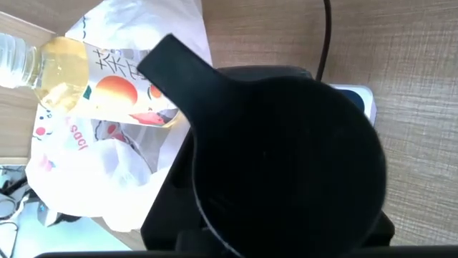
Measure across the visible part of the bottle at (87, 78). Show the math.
Physical size ≈ 6.5 cm
Opposite edges: (80, 115), (94, 46)
Apparent size = √((94 − 80)² + (115 − 46)²) = 70 px
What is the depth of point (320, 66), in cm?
22.2
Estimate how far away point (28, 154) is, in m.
0.547
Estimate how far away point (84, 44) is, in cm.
21.4
